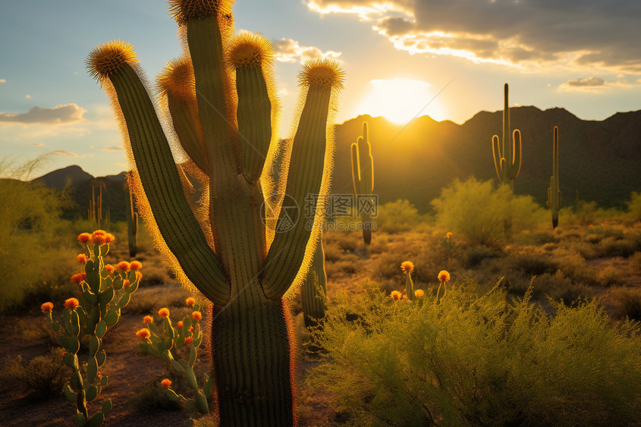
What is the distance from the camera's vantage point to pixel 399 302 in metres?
4.16

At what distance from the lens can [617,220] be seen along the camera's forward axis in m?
28.0

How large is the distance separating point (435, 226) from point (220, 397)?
2208cm

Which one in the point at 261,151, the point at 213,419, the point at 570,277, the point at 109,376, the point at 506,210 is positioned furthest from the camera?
the point at 506,210

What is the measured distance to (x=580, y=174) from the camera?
58113mm

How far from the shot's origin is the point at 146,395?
5.17 metres

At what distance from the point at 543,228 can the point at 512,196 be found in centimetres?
950

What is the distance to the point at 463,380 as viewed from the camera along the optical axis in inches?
132

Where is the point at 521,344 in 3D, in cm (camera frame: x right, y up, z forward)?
(181, -118, 360)

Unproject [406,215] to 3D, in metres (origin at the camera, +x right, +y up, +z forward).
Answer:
(6.33, -0.11, 29.52)

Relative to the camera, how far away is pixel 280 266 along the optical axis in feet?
10.9

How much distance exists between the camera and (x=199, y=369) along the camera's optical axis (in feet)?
19.9

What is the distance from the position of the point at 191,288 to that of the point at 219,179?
106 centimetres

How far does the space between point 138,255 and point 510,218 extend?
1711cm

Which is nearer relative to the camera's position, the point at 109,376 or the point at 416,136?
the point at 109,376

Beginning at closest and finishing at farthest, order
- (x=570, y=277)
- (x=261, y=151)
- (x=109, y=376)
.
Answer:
(x=261, y=151) < (x=109, y=376) < (x=570, y=277)

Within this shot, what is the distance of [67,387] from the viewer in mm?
4020

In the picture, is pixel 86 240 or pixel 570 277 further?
pixel 570 277

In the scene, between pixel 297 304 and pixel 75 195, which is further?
pixel 75 195

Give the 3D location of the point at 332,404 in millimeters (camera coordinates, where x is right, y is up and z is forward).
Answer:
(117, -1846, 3854)

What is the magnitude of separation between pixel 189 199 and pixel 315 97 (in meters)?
1.49

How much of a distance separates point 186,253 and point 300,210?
102 centimetres

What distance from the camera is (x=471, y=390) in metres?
3.29
